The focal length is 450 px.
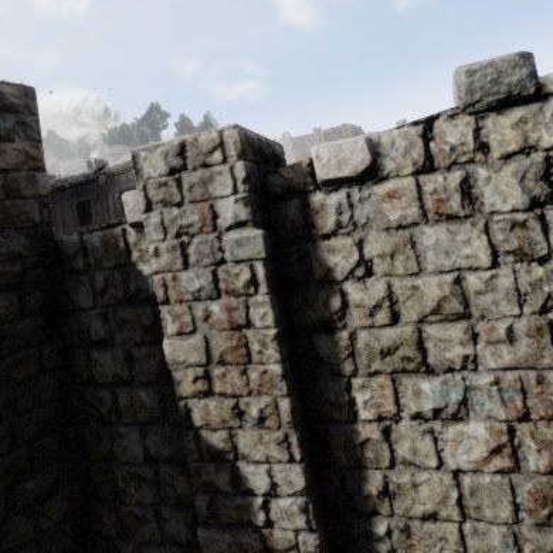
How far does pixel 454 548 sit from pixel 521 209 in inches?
129

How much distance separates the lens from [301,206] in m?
4.62

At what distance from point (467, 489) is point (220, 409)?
2494mm

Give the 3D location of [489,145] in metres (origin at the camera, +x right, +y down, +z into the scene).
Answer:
(1.93, -1.19, 3.89)

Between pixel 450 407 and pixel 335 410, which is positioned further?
pixel 335 410

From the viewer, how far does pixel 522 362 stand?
404 cm

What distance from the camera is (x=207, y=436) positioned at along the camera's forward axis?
489 centimetres

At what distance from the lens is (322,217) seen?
14.9 ft

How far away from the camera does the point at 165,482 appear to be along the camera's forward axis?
5.68 meters

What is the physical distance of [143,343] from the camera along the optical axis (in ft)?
18.2

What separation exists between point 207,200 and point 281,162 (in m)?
1.25

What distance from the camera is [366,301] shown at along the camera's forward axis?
14.7 ft

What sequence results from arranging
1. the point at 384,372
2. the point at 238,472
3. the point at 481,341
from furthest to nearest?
1. the point at 238,472
2. the point at 384,372
3. the point at 481,341

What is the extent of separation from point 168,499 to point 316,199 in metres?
3.95

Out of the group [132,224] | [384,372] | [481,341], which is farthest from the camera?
[132,224]

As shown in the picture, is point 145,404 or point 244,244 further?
point 145,404

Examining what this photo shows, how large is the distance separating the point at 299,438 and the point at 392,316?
1.48m

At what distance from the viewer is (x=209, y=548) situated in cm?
503

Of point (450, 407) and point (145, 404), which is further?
point (145, 404)

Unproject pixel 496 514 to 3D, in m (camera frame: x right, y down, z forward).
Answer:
(2.06, 2.18, 4.30)

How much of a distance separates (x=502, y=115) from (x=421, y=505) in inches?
149

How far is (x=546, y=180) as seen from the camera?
3759mm

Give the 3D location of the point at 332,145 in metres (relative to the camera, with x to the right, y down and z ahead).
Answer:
(0.56, -1.30, 4.33)
